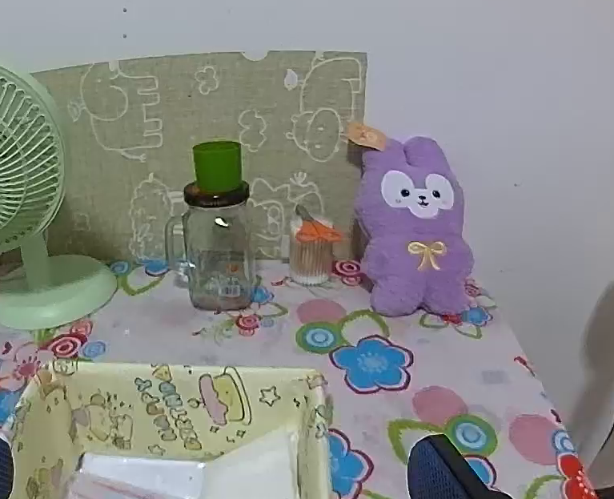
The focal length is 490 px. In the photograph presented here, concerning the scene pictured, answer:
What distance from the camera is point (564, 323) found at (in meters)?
0.766

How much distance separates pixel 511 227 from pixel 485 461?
1.366 feet

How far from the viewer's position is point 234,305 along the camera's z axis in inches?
21.90

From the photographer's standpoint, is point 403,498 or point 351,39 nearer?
point 403,498

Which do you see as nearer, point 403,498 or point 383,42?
point 403,498

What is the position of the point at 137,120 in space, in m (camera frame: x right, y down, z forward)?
(-0.214, -0.172, 0.601)

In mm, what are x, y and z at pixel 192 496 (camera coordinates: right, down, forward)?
(-74, 170, 304)

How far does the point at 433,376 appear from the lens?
1.512 ft

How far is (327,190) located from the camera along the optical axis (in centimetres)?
65.6

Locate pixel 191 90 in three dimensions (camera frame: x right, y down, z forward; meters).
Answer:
(-0.139, -0.203, 0.592)

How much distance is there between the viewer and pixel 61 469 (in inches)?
11.50

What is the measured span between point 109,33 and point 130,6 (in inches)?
1.76

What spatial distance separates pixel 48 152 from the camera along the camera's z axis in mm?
416

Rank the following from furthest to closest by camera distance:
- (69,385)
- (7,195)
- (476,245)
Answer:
1. (476,245)
2. (7,195)
3. (69,385)

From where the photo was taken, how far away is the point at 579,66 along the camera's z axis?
59.6 centimetres

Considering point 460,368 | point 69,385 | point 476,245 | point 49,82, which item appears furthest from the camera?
point 476,245

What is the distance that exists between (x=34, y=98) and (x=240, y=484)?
36.9 centimetres

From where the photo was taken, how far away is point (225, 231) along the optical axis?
52.1 centimetres

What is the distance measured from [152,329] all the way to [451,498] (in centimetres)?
47.2

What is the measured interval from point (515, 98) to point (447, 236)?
239mm

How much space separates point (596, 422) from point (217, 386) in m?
0.740

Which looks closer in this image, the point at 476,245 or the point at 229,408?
the point at 229,408

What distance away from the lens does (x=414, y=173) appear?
581 mm
